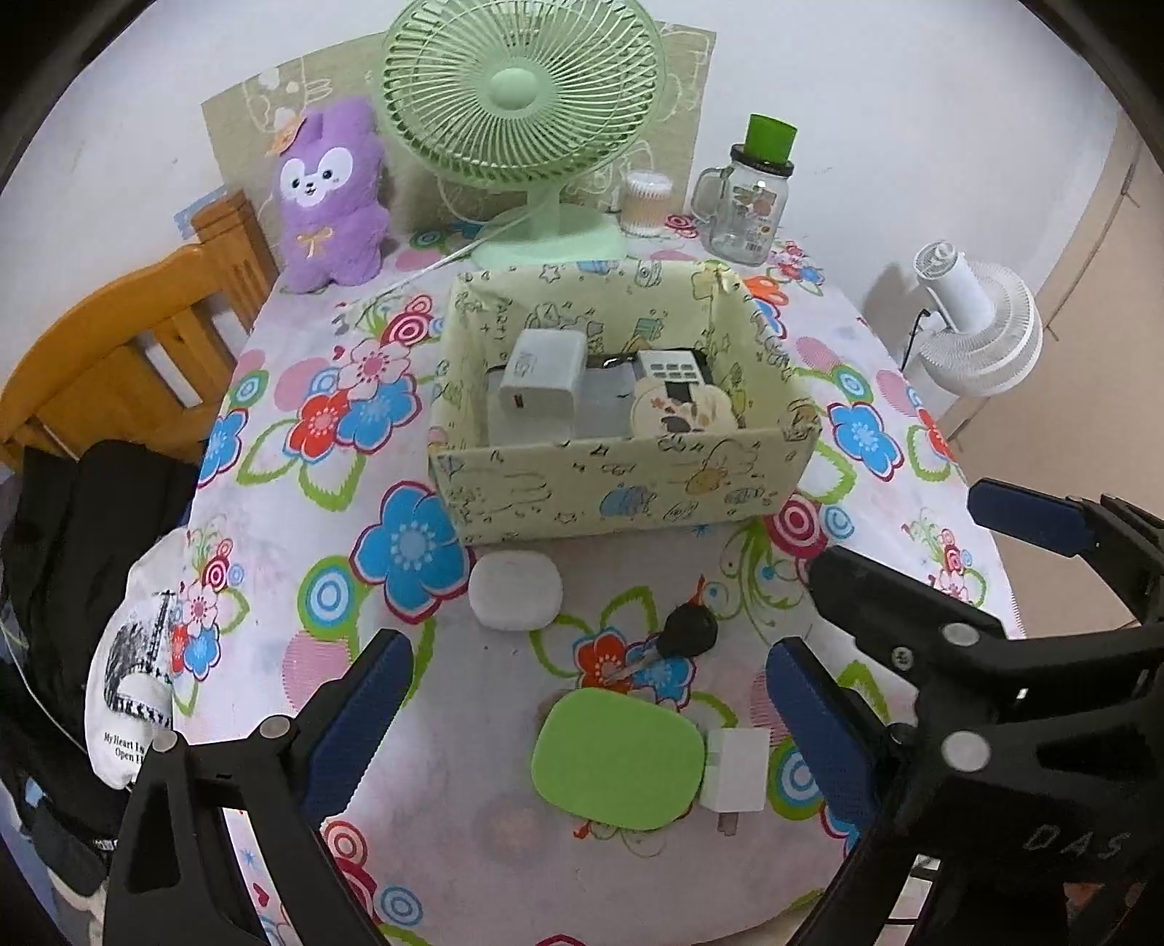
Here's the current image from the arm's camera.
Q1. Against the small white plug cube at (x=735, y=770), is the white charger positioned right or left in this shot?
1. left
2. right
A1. 1

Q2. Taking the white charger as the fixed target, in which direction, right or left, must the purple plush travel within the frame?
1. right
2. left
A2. 1

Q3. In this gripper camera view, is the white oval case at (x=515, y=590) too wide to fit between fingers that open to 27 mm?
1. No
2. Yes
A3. 2

